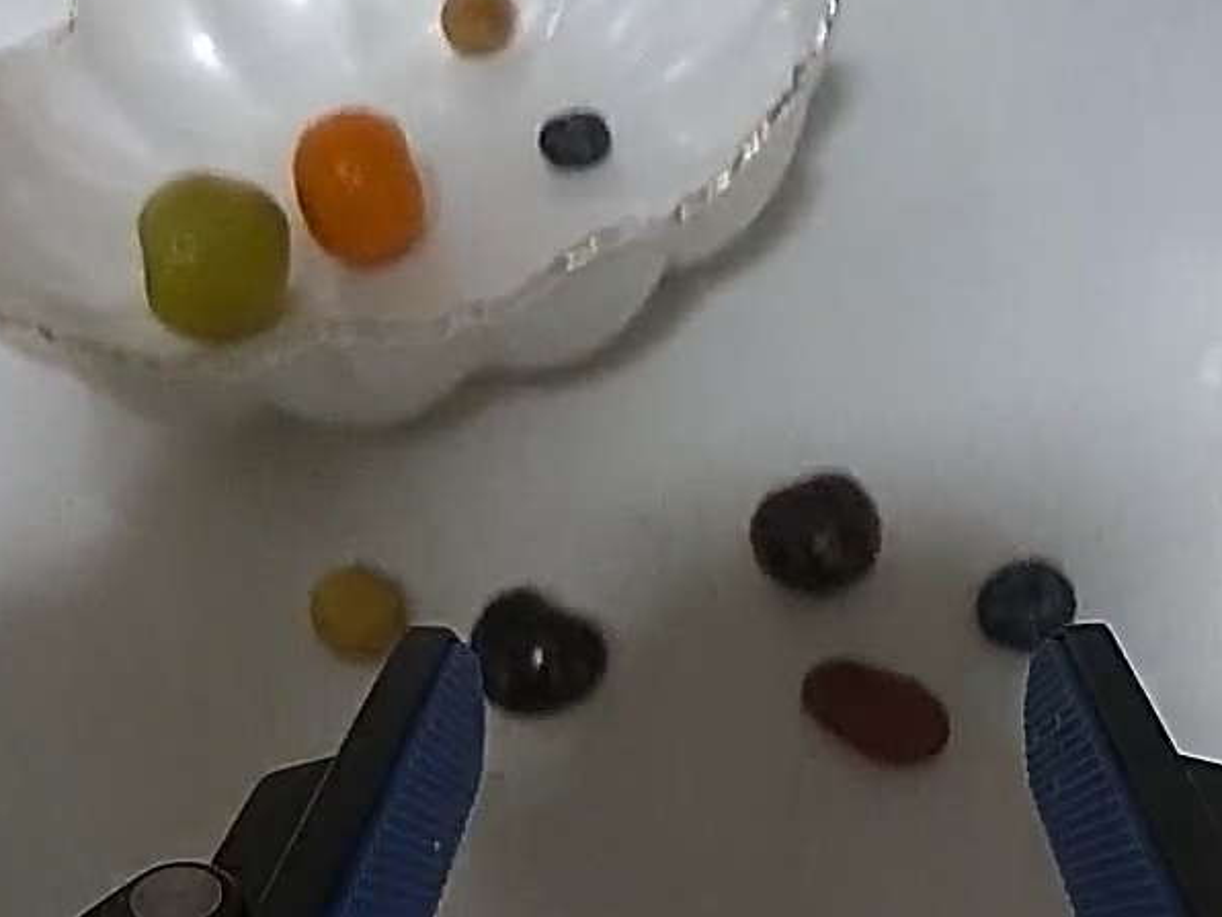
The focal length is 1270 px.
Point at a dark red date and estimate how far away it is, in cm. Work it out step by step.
Position in the image: (874, 712)
Edge pixels: (802, 690), (948, 739)
Size in the image = sqrt((948 - 802)^2 + (739 - 690)^2) = 154 px
Physical size: about 3.2 cm
Distance from the camera = focal length * physical size / size in the image = 1270 * 3.2 / 154 = 26.4 cm
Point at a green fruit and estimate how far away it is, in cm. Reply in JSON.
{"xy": [214, 255], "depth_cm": 32.6}
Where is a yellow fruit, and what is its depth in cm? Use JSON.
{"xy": [357, 610], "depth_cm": 27.1}
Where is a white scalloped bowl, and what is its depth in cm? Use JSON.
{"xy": [60, 111], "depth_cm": 38.6}
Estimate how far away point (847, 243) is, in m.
0.373
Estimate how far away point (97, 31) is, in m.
0.405
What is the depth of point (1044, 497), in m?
0.299
